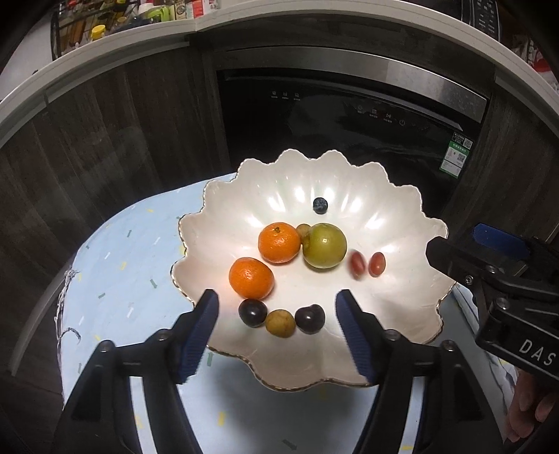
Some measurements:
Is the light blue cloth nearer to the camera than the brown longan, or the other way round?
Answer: It's the brown longan.
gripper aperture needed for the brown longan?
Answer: Something like 2.8 centimeters.
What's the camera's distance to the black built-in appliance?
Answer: Estimated at 37.0 centimeters.
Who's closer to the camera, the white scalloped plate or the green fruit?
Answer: It looks like the green fruit is nearer.
